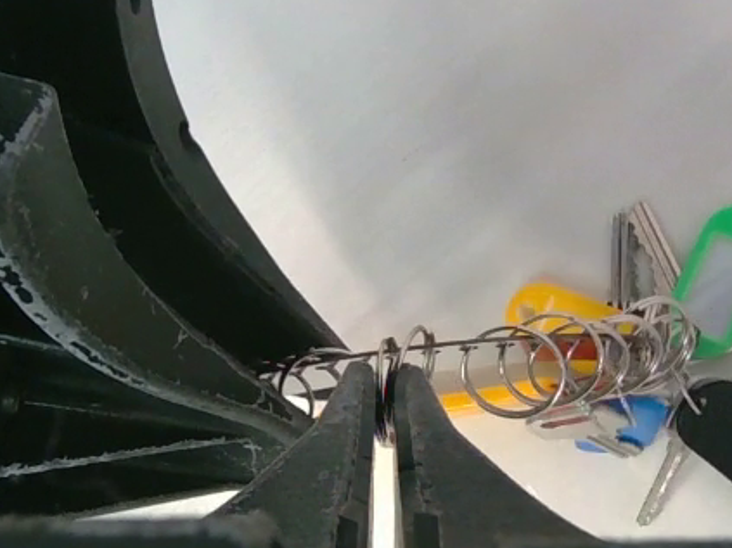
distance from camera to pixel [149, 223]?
~5.8 inches.
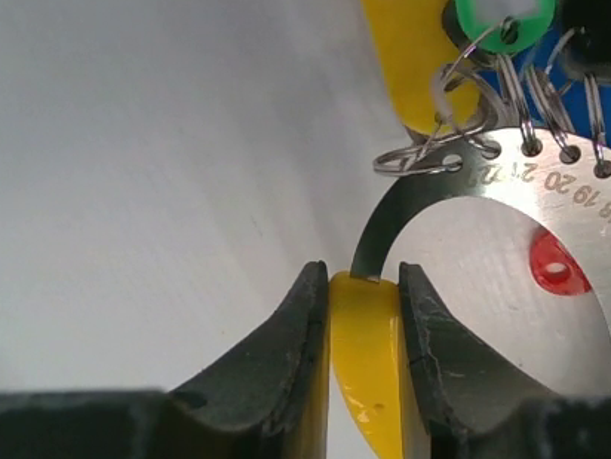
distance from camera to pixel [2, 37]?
~7.3 inches.
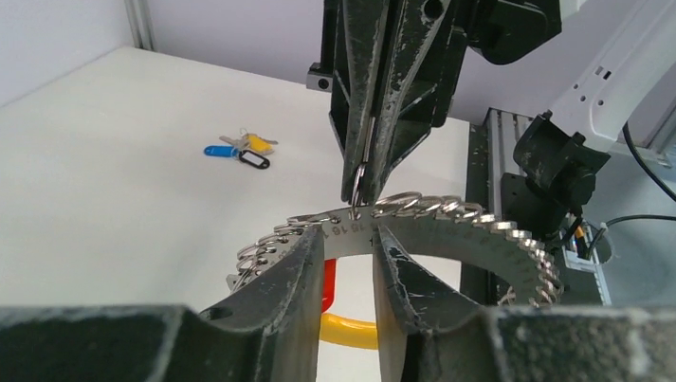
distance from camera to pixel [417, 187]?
~22.6 inches.
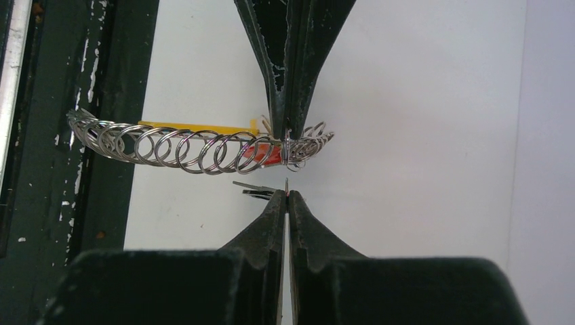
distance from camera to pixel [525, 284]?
~22.4 inches.
